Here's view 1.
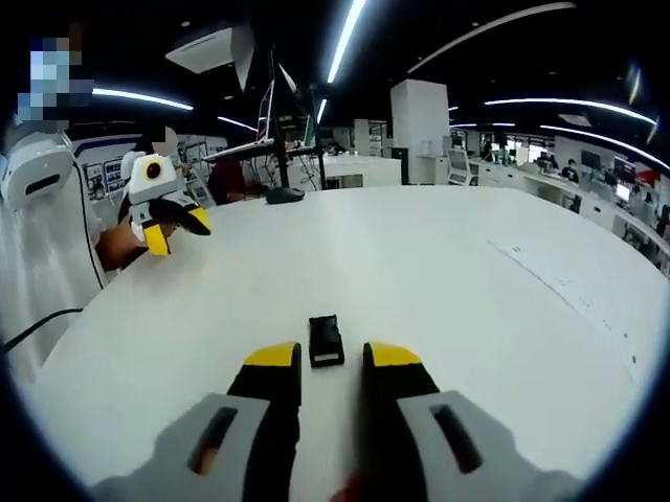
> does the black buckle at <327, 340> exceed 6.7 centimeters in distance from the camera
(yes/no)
yes
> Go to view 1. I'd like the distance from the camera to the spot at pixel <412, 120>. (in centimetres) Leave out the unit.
384.1
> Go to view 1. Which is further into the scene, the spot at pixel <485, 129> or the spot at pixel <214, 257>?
spot at pixel <485, 129>
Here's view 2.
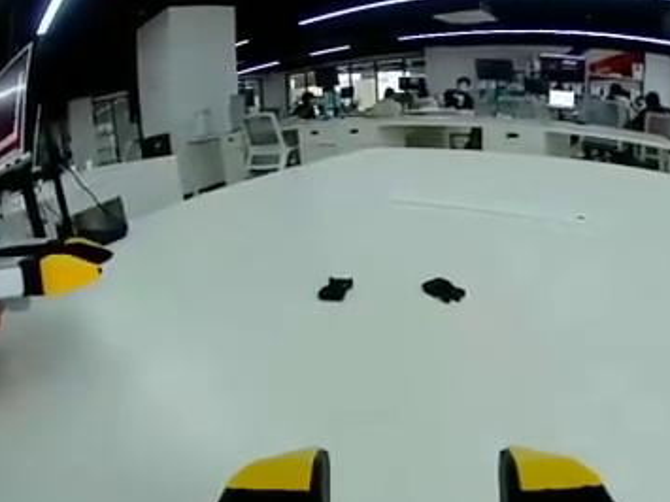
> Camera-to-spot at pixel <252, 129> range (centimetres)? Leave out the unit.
345.1
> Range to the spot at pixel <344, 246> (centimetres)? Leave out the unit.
41.3
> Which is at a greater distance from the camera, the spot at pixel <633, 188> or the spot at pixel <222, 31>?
spot at pixel <222, 31>
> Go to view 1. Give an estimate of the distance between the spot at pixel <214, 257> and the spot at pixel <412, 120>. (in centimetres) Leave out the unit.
481.6
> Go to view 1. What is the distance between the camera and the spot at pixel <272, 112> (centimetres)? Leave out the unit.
67.5
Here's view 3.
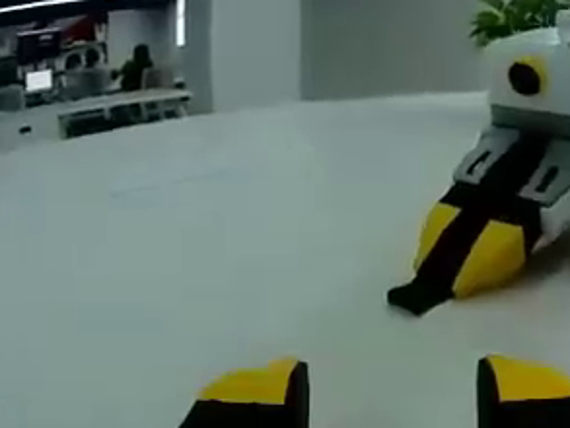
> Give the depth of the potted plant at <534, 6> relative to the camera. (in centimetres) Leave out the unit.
69.1
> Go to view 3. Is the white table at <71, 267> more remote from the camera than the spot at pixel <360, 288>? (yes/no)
yes
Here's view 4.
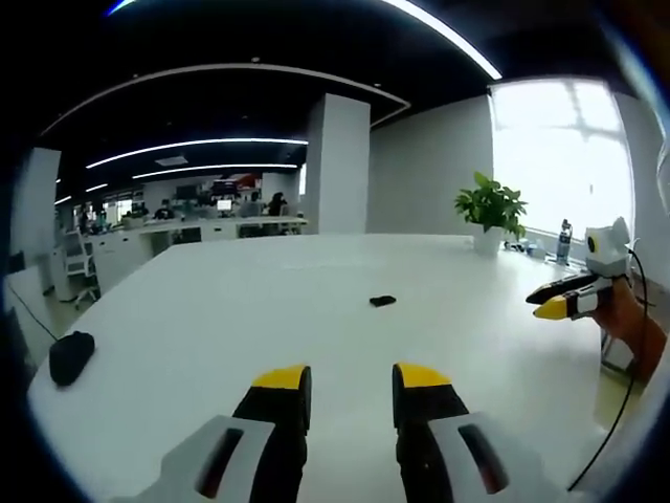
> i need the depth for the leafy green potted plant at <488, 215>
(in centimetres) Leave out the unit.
78.5
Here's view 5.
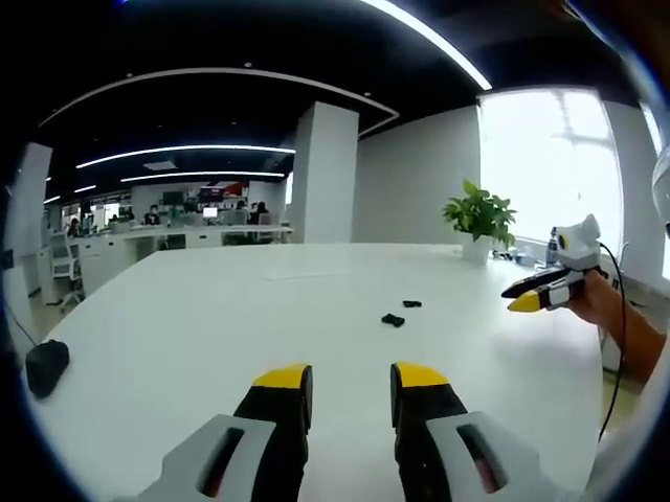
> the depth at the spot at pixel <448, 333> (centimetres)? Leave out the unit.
27.1
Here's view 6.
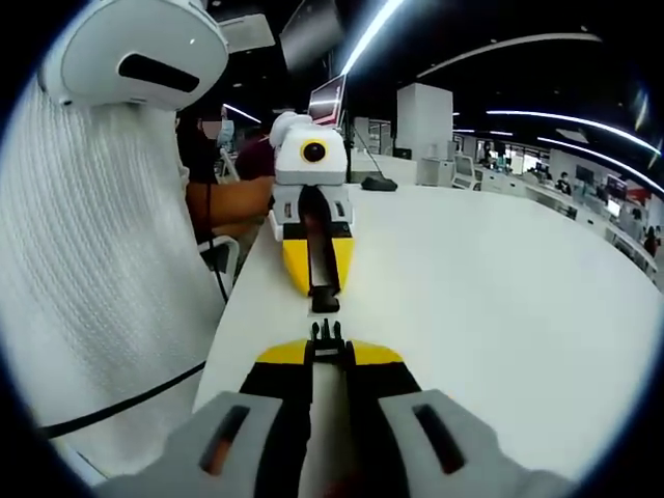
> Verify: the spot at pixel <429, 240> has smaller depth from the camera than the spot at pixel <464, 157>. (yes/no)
yes
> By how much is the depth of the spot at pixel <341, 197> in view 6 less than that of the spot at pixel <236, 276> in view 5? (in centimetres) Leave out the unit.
23.6
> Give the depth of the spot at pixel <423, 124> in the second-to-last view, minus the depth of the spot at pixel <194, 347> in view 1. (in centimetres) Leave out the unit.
245.0
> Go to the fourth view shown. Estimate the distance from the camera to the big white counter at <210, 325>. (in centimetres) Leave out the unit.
24.2
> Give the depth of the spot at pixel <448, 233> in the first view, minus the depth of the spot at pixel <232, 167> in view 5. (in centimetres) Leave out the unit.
-471.0
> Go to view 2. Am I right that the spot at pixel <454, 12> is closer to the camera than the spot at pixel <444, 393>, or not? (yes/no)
no
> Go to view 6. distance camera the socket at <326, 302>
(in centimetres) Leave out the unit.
16.2
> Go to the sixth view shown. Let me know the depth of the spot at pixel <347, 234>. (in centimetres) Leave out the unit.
20.3
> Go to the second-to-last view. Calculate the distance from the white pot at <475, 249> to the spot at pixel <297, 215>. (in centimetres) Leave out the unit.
248.3
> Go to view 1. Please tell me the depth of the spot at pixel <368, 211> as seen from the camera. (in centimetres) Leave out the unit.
40.5
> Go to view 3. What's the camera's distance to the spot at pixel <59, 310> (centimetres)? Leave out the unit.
22.1
